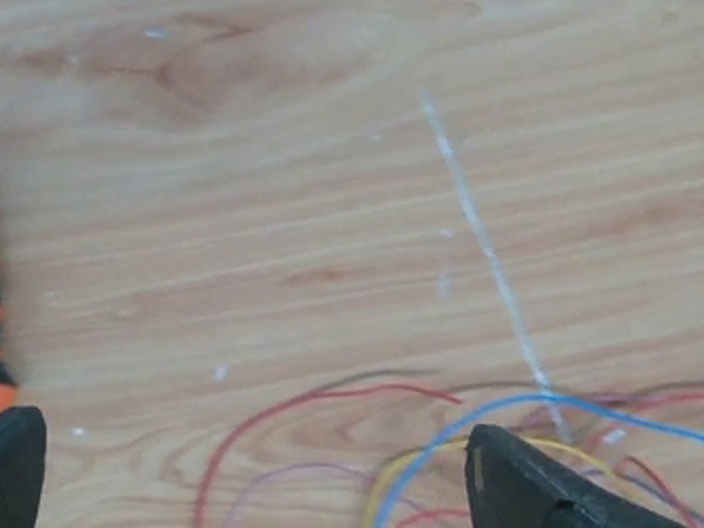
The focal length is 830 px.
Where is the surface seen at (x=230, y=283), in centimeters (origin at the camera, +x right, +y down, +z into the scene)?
(-5.3, 0.8, 35.7)

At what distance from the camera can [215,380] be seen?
0.345 meters

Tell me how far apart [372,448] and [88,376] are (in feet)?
0.406

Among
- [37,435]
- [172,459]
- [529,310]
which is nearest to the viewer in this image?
[37,435]

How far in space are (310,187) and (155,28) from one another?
4.18 inches

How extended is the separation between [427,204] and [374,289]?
4.5 cm

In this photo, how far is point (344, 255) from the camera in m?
0.364

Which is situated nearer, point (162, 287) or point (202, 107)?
point (162, 287)

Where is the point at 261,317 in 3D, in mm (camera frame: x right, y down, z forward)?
(-39, 23, 354)

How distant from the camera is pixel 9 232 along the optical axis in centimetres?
35.4

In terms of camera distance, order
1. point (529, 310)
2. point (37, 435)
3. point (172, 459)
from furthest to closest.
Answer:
point (529, 310)
point (172, 459)
point (37, 435)

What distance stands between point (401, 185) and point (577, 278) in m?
0.086

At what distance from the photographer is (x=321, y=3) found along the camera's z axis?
396 millimetres

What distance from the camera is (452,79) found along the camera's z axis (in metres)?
0.391

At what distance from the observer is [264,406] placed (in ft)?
1.127

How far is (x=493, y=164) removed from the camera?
0.381 meters

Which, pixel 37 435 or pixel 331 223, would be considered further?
pixel 331 223

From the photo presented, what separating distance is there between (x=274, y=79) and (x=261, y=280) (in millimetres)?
95

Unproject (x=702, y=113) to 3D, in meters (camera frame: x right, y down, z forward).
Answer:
(0.156, -0.067, 0.396)

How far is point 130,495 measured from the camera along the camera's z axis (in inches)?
12.93

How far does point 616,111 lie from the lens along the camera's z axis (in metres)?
0.393

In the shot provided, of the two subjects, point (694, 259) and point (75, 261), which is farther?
point (694, 259)

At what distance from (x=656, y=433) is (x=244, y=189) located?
20.2 cm
